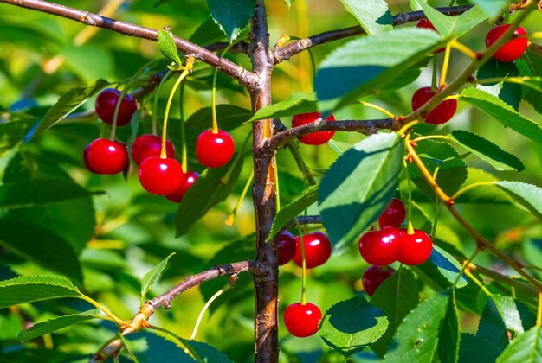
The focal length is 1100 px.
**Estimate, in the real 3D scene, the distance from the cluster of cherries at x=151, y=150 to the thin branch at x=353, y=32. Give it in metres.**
Somewhere around 0.114 m.

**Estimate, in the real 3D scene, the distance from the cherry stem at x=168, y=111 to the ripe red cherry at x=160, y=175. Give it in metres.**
Somewhere around 0.030 m.

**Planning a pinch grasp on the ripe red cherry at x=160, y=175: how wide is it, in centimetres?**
Best guess: 2.0 cm.

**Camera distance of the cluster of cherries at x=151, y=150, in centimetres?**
Approximately 53.3 cm.

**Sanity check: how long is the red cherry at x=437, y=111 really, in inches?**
About 0.8 in.

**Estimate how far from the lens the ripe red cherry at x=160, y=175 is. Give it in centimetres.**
I'd say 50.7 cm.

